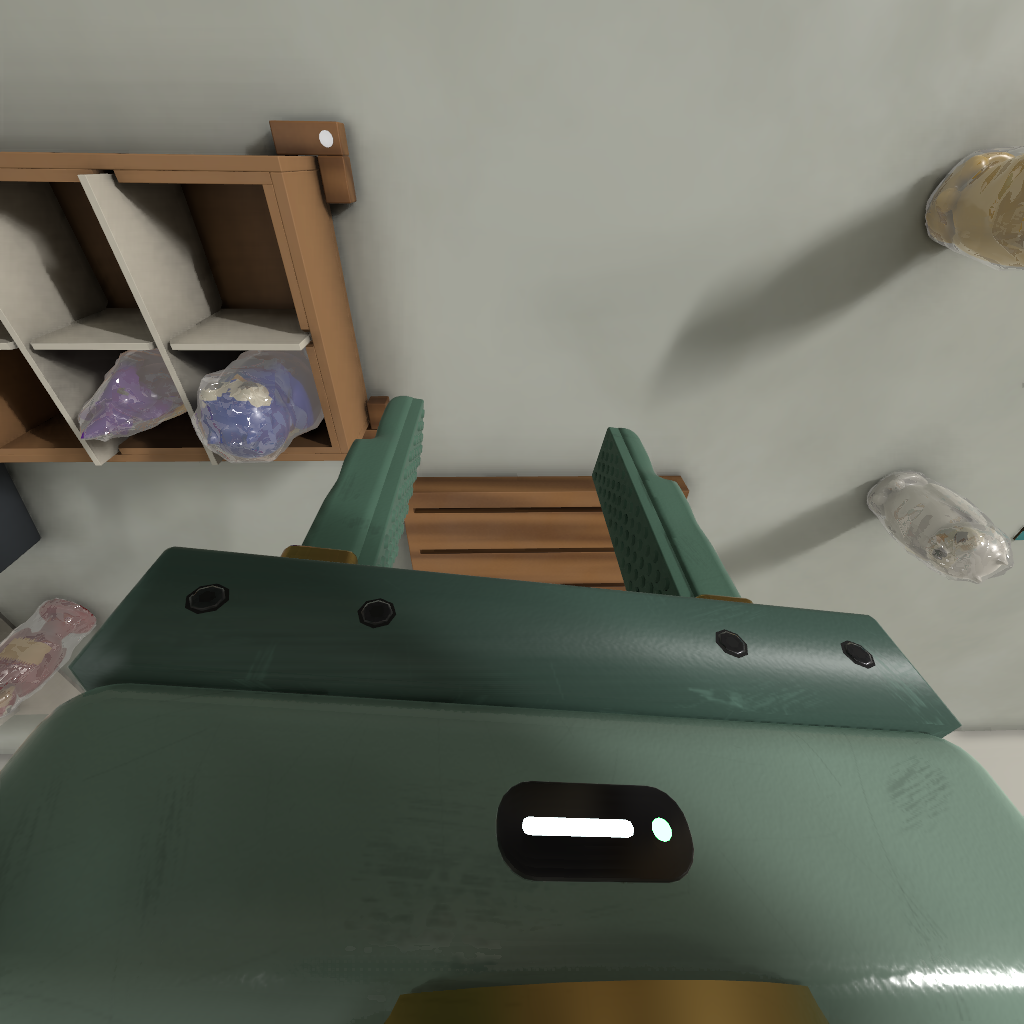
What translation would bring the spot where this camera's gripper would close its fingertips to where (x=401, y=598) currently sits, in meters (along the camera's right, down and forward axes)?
(-0.016, 0.036, -0.089)

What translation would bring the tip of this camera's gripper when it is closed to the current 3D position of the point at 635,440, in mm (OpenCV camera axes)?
(38, 2, -9)

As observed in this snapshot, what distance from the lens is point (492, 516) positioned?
1.078ft

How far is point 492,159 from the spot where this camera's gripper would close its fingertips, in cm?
16.1

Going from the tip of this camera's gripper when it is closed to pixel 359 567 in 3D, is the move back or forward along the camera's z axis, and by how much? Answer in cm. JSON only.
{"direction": "back", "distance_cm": 8.6}

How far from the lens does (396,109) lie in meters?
0.206

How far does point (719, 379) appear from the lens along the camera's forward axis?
0.952ft

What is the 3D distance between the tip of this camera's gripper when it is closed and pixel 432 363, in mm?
153

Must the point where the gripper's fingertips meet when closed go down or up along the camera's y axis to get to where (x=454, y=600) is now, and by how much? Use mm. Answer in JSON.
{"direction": "down", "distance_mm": 37}

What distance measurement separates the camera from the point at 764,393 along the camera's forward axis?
29.7 centimetres

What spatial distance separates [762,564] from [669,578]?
0.355m

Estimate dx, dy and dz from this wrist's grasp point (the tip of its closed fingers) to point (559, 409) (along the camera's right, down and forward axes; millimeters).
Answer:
(31, -44, 149)

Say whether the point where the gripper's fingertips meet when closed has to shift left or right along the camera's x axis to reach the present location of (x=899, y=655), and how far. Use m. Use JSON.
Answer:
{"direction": "right", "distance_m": 0.059}

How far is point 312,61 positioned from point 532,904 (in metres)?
0.291

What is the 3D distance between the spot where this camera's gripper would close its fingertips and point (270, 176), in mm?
147

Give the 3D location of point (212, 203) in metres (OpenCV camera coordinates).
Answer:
(-0.147, -0.151, 0.222)

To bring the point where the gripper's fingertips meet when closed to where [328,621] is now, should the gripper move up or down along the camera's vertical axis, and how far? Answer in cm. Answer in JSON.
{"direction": "down", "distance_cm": 3.8}

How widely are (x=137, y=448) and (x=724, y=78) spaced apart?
1.132 feet

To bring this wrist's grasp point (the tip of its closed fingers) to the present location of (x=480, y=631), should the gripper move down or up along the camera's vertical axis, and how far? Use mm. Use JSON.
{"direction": "down", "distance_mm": 40}

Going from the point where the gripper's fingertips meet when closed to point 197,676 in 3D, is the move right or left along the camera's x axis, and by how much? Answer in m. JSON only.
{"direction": "left", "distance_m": 0.034}
